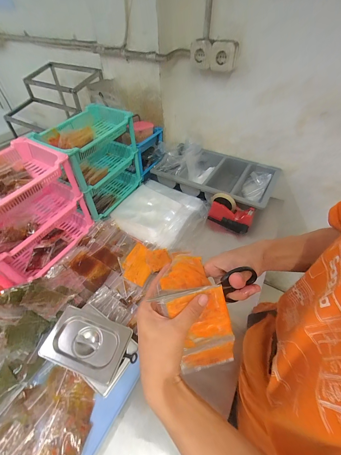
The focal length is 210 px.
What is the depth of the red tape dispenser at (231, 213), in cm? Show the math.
Edge pixels: (211, 200), (252, 222)
True size: about 17.7 cm
Apparent size = sqrt((252 - 211)^2 + (222 - 200)^2) = 47 px
Depth = focal length * true size / apparent size = 210 * 17.7 / 47 = 79.1 cm
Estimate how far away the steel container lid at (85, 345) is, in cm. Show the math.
Edge pixels: (53, 327), (122, 359)
True size: about 17.0 cm
Apparent size = sqrt((122 - 53)^2 + (359 - 327)^2) = 76 px
Depth = focal length * true size / apparent size = 210 * 17.0 / 76 = 47.0 cm
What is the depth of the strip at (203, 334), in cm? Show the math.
Edge pixels: (172, 254), (219, 364)
True size: about 17.2 cm
Apparent size = sqrt((219 - 172)^2 + (364 - 254)^2) = 120 px
Depth = focal length * true size / apparent size = 210 * 17.2 / 120 = 30.1 cm
